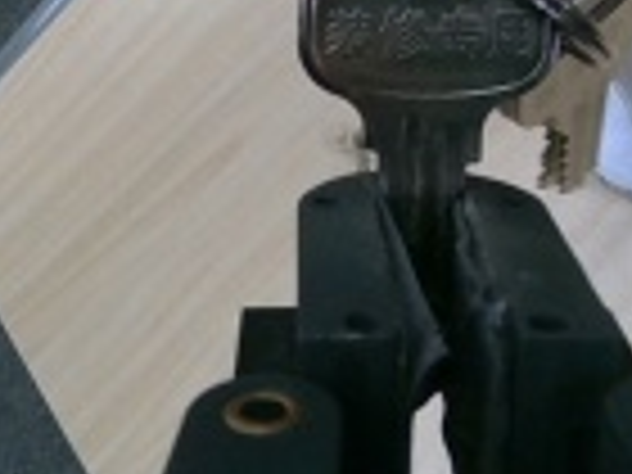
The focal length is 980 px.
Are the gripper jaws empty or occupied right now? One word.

Occupied

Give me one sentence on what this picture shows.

A black gripper holds a dark metal key with embossed characters above a light wood-grain surface, with another key at the upper right.

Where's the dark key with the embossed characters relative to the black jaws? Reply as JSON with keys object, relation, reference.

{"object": "dark key", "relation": "between", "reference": "black jaws"}

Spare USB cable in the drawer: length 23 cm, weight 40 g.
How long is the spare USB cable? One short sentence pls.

The spare USB cable is 23 cm long.

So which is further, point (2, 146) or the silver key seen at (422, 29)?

Point (2, 146), I'd say.

